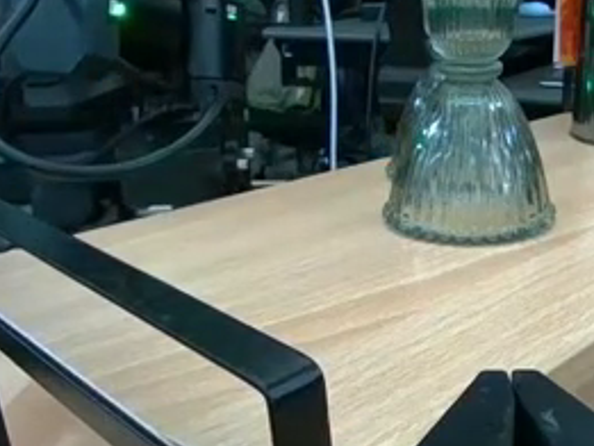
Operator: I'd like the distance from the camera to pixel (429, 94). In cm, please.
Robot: Pixel (429, 94) sits about 27.2 centimeters away.
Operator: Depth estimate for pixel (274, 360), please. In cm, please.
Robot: Its depth is about 12.5 centimeters.
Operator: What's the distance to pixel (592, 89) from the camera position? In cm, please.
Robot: Roughly 41.1 centimeters from the viewpoint.
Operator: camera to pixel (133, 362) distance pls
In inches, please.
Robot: 7.4 inches, roughly.
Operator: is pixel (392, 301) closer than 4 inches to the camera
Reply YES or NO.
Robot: NO
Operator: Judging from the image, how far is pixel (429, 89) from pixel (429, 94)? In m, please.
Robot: Somewhere around 0.002 meters.
